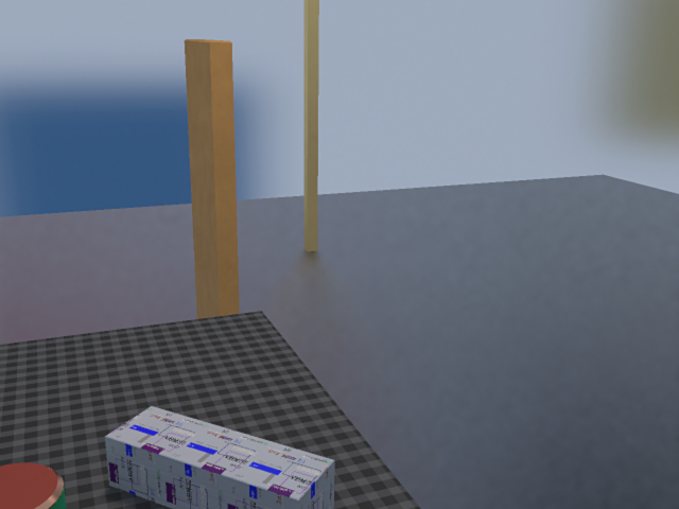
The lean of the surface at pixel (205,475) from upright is 1 degree.
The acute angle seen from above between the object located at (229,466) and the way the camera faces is 64 degrees.
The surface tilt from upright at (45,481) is 90 degrees.
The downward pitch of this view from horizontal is 17 degrees.
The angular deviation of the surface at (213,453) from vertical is 90 degrees.
